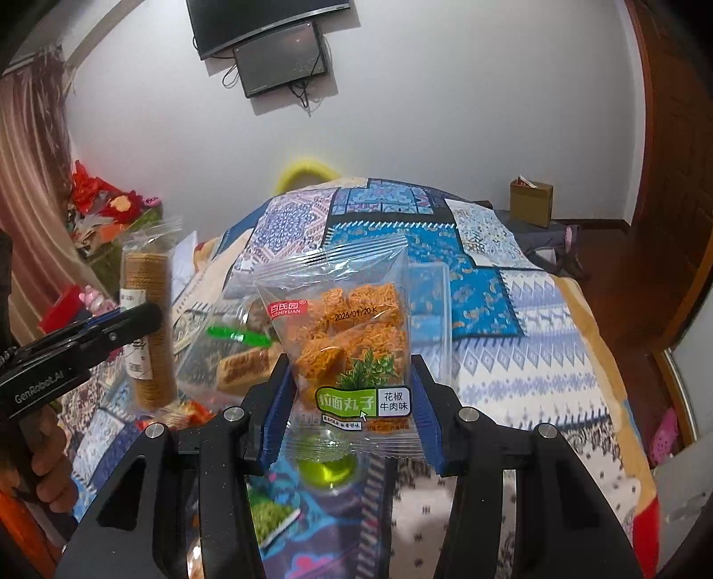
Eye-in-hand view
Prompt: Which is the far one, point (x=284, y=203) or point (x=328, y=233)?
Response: Point (x=284, y=203).

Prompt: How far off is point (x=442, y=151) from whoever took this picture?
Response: 114.0 centimeters.

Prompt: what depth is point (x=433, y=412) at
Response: 7.7 centimeters.

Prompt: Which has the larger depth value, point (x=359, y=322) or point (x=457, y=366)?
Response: Point (x=457, y=366).

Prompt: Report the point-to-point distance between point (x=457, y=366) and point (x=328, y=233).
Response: 31.4 centimeters.

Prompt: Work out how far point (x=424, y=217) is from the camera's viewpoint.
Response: 46.7 centimeters.

